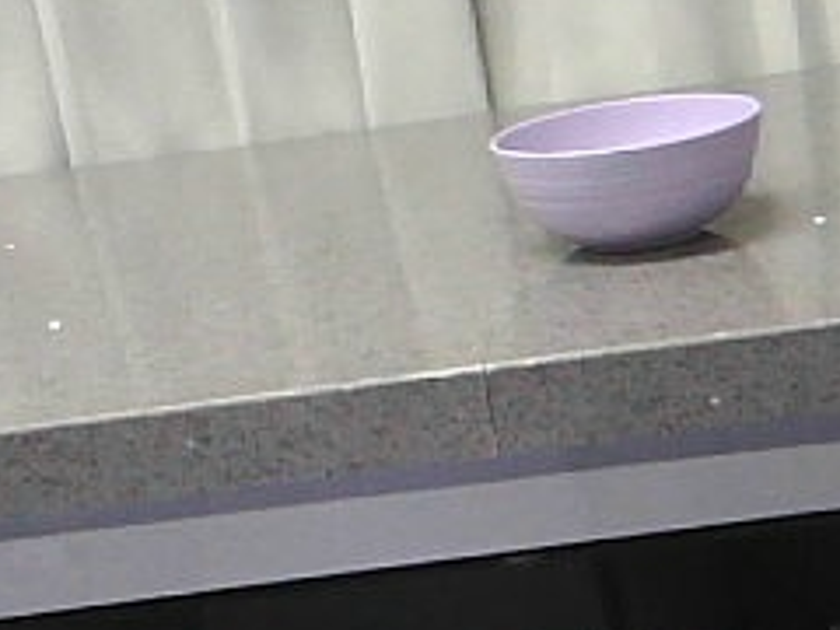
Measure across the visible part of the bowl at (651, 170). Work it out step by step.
Physical size ≈ 11.4 cm
Opposite edges: (511, 191), (754, 156)
Size in the image = √((754 - 511)² + (191 - 156)²) = 246 px
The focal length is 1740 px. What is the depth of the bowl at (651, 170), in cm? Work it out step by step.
Depth = focal length × physical size / size in the image = 1740 × 11.4 / 246 = 80.6 cm
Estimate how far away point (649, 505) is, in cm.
72.7
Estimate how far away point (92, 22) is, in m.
1.30
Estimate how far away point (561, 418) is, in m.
0.70
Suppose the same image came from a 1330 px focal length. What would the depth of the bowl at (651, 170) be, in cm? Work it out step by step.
Depth = focal length × physical size / size in the image = 1330 × 11.4 / 246 = 61.6 cm
